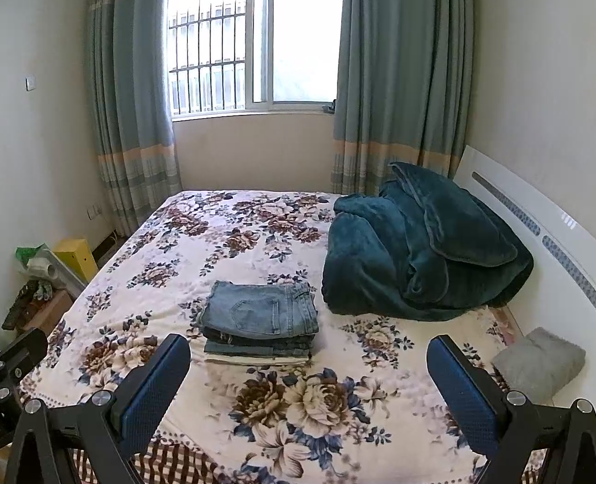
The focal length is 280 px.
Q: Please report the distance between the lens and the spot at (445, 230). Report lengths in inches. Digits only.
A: 38.4
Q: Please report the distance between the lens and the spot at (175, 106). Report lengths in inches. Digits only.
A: 80.9
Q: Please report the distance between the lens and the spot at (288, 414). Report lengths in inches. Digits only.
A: 27.4
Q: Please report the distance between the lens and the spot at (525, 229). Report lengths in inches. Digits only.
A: 40.1
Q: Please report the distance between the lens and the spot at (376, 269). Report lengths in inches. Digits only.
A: 40.0
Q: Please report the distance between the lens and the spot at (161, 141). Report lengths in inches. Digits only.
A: 78.0
